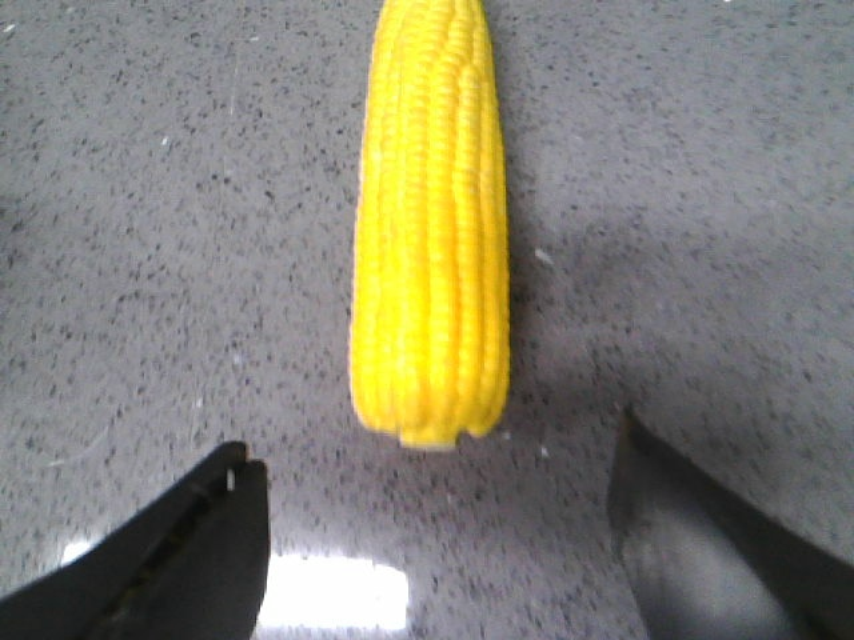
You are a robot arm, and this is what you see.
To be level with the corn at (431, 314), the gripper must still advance 84 mm.
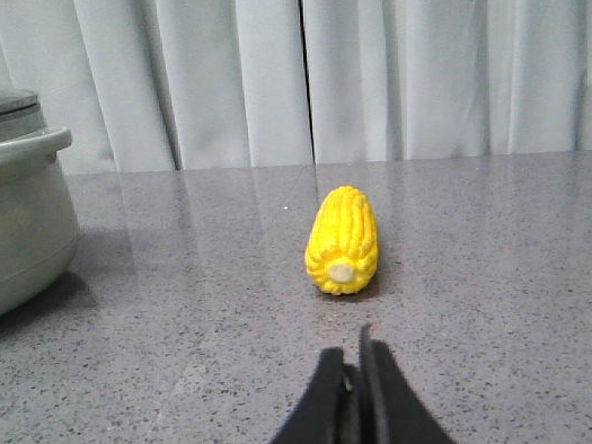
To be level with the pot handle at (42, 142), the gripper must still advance 244 mm.
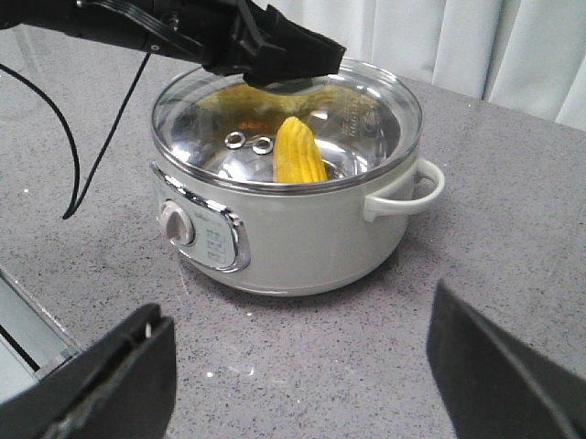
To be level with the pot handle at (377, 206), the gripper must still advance 217 mm.
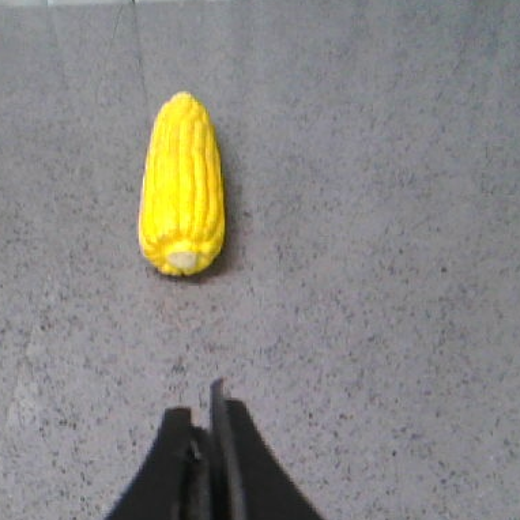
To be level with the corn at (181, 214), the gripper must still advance 270 mm.
